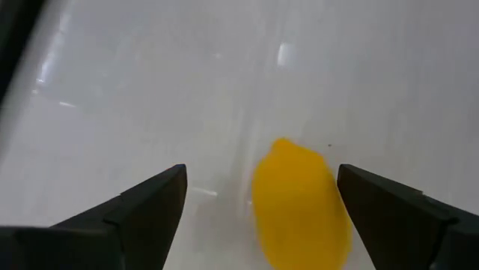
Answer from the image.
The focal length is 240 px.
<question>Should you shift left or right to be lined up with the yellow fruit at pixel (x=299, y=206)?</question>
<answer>right</answer>
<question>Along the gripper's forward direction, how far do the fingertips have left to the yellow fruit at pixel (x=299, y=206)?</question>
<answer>about 1.1 cm</answer>
